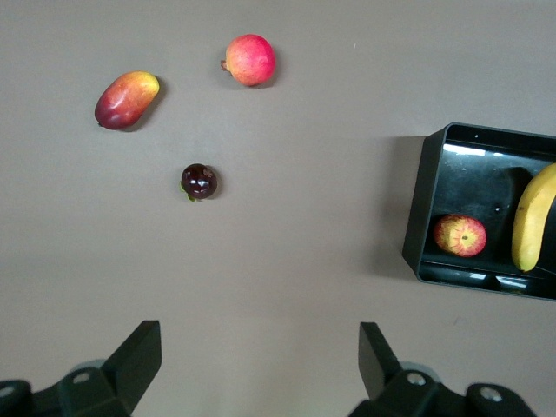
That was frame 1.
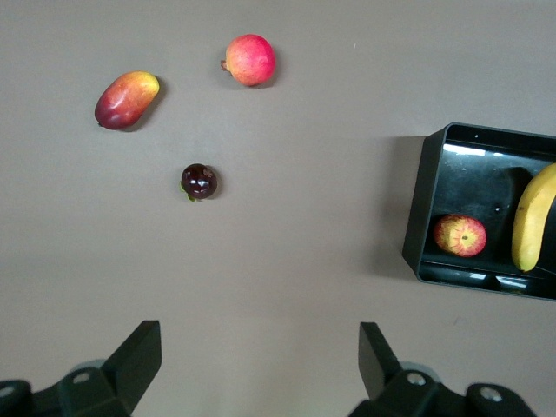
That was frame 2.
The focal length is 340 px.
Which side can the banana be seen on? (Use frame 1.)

right

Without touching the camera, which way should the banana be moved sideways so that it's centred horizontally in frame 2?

left

